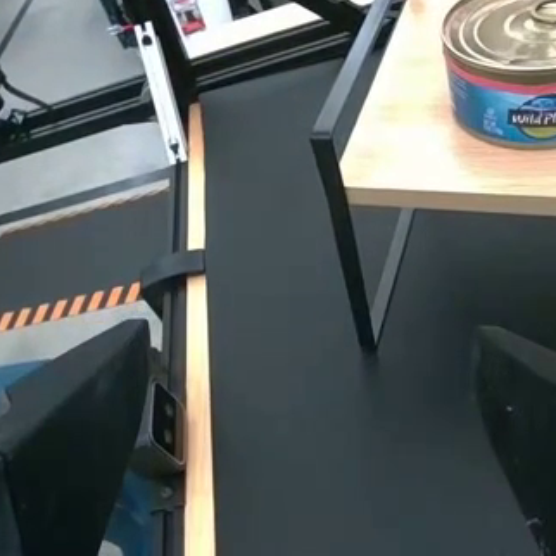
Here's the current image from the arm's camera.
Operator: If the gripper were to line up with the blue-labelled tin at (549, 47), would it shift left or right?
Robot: right
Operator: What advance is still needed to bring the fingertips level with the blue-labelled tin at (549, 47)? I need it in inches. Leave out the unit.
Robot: 5.9
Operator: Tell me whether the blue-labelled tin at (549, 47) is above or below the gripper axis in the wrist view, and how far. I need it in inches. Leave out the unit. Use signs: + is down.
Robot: -2.1
